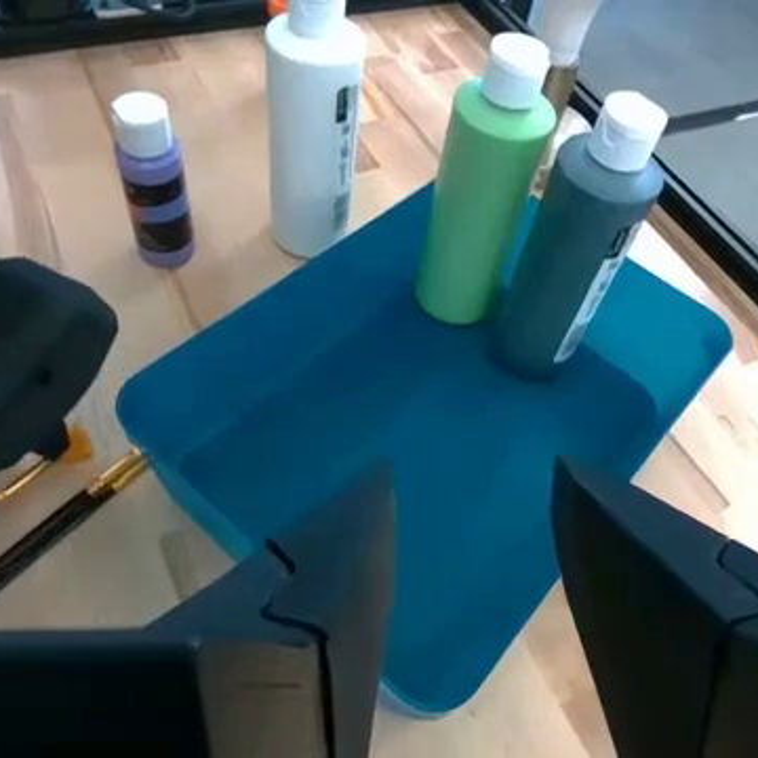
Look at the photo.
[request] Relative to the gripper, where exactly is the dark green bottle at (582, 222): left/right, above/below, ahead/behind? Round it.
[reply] right by 2 in / up by 0 in / forward by 9 in
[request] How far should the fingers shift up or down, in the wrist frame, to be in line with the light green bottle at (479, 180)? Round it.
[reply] up by 1 in
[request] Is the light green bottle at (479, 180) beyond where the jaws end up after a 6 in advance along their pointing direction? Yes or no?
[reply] yes
